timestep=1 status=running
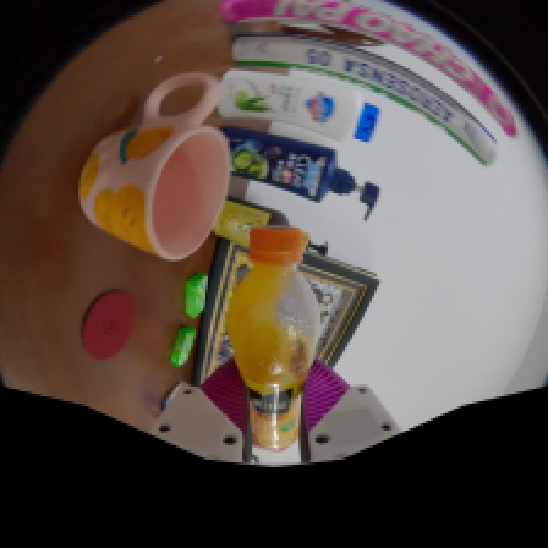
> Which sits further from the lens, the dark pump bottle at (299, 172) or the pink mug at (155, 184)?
the dark pump bottle
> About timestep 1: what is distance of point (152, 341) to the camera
about 29.7 cm
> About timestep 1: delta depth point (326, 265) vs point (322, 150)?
about 19.0 cm
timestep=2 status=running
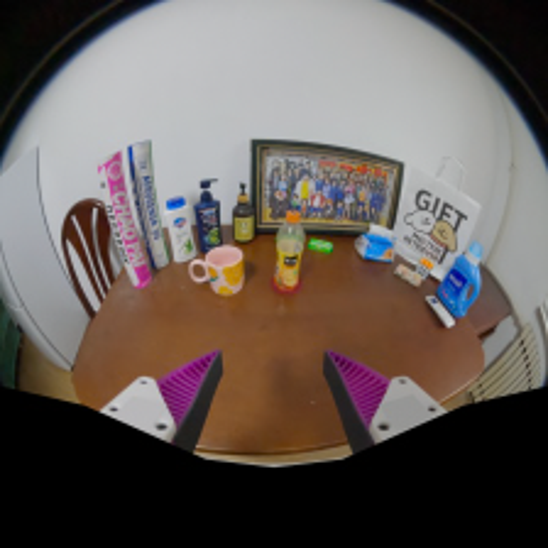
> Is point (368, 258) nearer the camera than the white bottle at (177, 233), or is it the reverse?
the white bottle at (177, 233)
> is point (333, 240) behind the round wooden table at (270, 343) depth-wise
yes
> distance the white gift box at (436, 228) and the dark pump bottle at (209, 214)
about 78.1 cm
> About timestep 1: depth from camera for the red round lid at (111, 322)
about 18.7 cm
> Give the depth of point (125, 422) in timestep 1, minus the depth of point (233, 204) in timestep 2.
-58.7 cm
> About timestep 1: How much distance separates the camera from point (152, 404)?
about 32.6 cm
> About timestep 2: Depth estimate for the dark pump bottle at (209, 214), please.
about 59.8 cm
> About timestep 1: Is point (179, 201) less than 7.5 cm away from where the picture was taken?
no
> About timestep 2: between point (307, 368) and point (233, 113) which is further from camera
point (233, 113)
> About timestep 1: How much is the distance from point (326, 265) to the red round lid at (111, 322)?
about 38.4 cm
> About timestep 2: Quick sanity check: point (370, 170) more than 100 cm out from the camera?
no
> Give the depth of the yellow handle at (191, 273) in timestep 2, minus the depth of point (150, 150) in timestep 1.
44.6 cm
